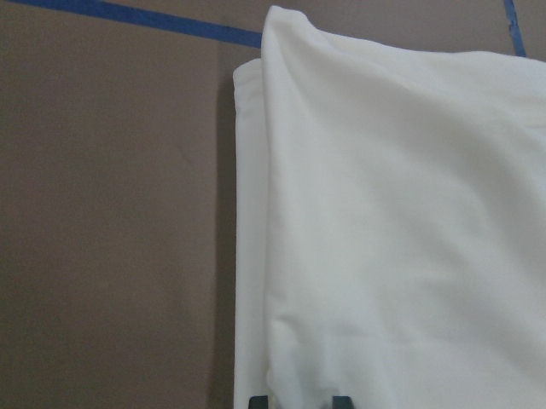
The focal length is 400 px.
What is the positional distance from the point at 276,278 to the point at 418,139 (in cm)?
11.5

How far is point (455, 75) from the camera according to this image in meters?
0.244

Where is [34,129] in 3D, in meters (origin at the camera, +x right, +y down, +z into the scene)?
(-0.106, -0.034, 0.175)

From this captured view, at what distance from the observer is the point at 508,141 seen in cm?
22.7

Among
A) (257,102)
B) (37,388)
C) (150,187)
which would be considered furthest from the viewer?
(257,102)

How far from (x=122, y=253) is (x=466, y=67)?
22.8 cm

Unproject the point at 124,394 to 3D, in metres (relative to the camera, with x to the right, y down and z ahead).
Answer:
(-0.059, 0.075, 0.157)

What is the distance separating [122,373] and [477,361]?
0.558ft

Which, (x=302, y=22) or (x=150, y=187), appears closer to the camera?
(x=150, y=187)

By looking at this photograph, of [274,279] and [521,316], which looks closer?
[274,279]

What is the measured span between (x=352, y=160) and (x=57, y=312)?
15.4cm

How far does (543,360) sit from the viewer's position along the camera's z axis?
0.205 meters

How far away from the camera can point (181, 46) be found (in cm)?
20.6

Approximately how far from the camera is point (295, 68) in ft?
0.684

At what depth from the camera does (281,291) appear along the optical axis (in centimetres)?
17.2

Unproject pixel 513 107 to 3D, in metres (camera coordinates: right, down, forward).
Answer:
(0.151, -0.062, 0.249)

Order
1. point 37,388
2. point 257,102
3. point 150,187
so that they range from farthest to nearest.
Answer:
point 257,102, point 150,187, point 37,388

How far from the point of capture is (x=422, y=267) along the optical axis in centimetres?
20.5

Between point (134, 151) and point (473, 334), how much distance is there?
0.192 m

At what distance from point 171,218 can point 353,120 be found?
0.109m

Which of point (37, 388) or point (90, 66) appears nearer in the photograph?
point (37, 388)

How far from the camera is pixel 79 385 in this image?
154mm

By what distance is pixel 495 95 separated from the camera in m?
0.248
